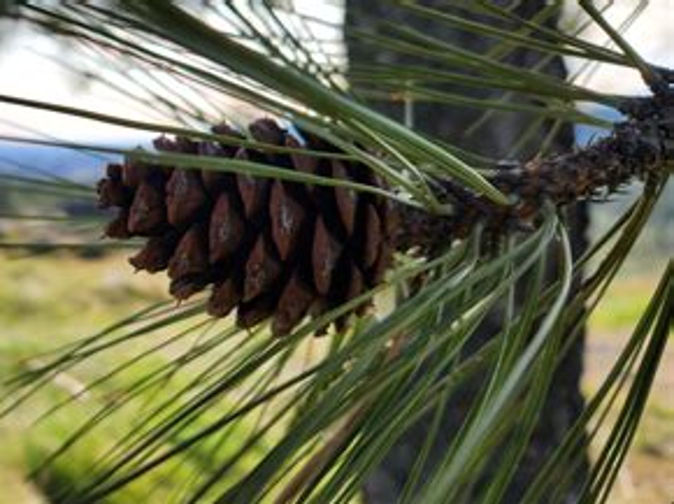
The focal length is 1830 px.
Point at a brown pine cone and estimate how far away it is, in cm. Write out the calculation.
Position in the image: (254, 228)
Edges: (101, 198), (391, 256)
Apparent size = sqrt((391 - 101)**2 + (256 - 198)**2) = 296 px
Physical size ~ 9.0 cm
Depth = focal length * physical size / apparent size = 1830 * 9.0 / 296 = 55.6 cm
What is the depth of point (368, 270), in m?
0.562
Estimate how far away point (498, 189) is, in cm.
55.6
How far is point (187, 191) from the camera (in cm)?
55.1
